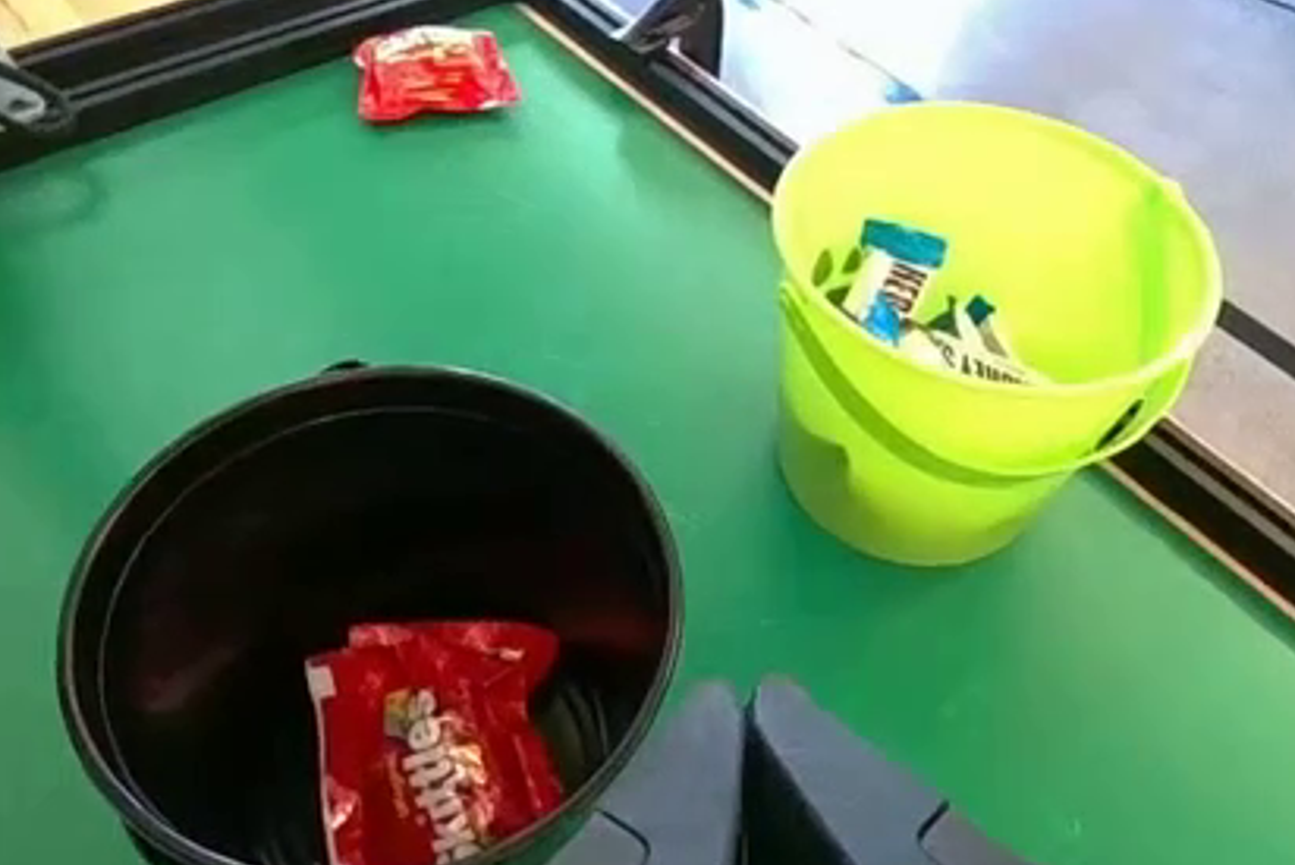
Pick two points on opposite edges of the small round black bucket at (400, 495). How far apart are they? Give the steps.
Real span ≈ 14.1 cm
Edges: (91, 778), (647, 491)
Span in the image = √((647 - 91)² + (778 - 491)²) = 626 px
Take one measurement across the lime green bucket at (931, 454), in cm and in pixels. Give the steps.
Real span ≈ 16.0 cm
Edges: (994, 109), (1005, 543)
Span in the image = √((1005 - 994)² + (543 - 109)²) = 434 px
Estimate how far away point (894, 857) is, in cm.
6.6
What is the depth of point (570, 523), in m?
0.303
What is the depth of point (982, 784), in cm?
34.6
